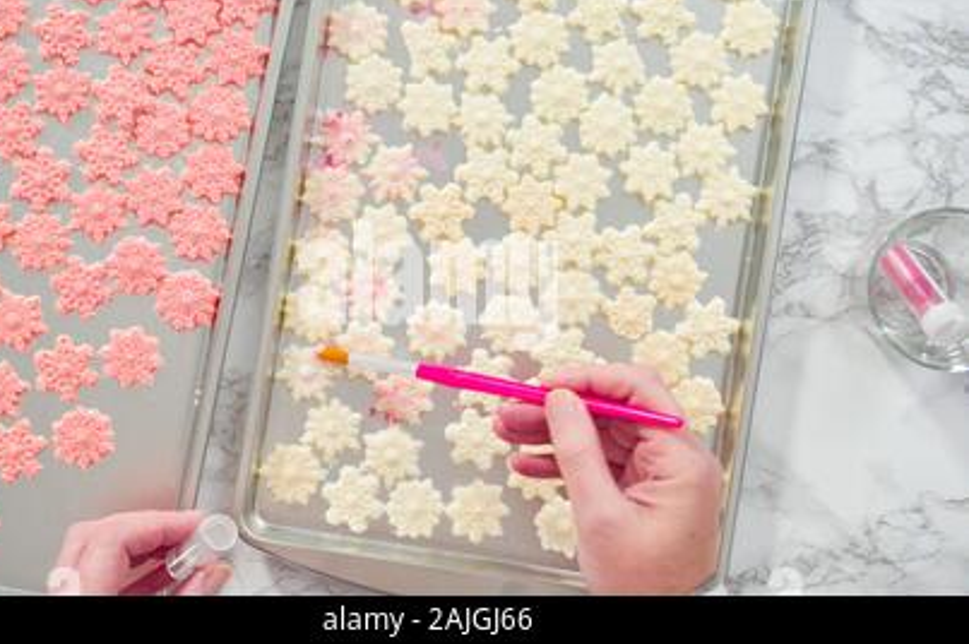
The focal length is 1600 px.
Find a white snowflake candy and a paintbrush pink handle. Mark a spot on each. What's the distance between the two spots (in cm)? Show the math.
White snowflake candy: pixel (708, 328), depth ~ 91.5 cm
Paintbrush pink handle: pixel (539, 395), depth ~ 87.4 cm
Offset across the image ~ 10.6 cm
Depth offset = 91.5 - 87.4 = 4.1 cm
Total distance = sqrt(offset across the image**2 + depth offset**2) = sqrt(10.6**2 + 4.1**2) = 11.4 cm
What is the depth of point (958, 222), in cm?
96.6
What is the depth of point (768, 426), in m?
0.968
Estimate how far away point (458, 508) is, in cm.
91.8
